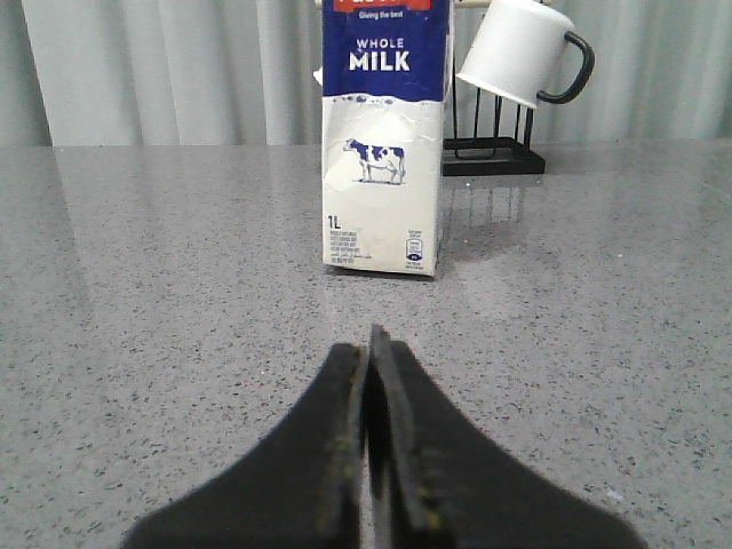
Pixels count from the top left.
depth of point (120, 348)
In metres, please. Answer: 0.296
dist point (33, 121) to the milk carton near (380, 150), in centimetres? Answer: 64.2
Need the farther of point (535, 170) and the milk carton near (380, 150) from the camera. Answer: point (535, 170)
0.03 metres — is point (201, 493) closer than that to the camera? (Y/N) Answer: N
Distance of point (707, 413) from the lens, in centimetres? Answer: 23.8
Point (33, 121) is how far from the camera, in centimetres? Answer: 76.8
